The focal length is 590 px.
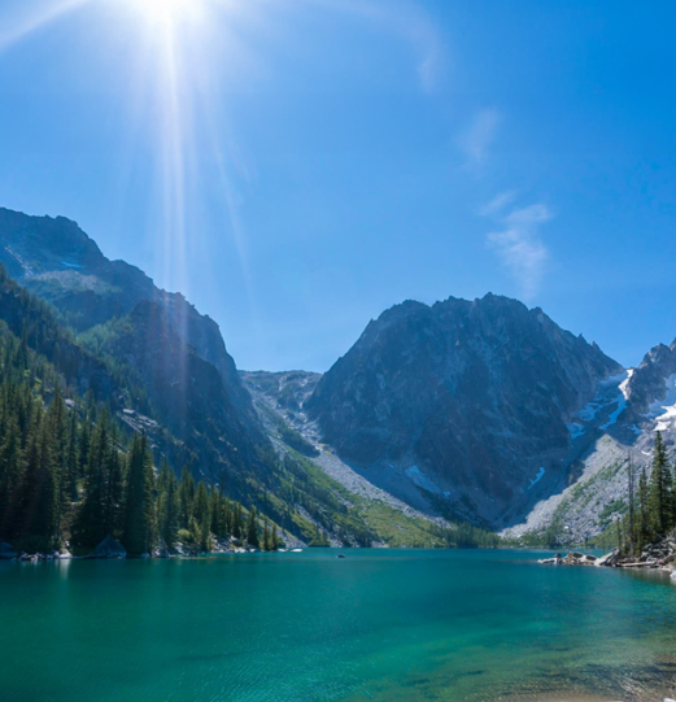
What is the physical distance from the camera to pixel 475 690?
2815cm

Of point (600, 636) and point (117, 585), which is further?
point (117, 585)

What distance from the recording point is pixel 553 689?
27803 millimetres

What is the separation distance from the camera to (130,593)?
61.8 m

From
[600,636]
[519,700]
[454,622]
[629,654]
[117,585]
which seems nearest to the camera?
[519,700]

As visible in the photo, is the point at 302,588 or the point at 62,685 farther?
the point at 302,588

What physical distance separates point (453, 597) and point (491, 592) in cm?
934

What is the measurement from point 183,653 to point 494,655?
18298 millimetres

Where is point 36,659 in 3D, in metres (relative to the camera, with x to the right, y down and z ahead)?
(-15.86, 16.31, 33.68)

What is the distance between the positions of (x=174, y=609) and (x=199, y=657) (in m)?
18.7

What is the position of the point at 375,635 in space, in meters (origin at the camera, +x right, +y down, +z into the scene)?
(2.86, 20.06, 43.15)

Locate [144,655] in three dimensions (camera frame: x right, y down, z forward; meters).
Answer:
(-10.80, 17.17, 35.45)

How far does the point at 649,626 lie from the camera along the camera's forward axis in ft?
143

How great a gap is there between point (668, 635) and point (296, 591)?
4127 centimetres

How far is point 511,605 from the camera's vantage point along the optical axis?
60625 mm

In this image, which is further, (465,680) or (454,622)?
(454,622)

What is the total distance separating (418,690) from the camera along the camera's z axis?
93.9 ft

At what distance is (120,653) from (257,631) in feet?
35.2

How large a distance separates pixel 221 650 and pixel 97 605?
21395 mm

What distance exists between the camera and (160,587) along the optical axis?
68400mm

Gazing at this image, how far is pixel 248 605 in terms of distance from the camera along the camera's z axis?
56.3 m

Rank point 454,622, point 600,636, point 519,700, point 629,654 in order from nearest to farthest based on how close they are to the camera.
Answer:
point 519,700 → point 629,654 → point 600,636 → point 454,622

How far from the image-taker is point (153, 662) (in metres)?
34.0
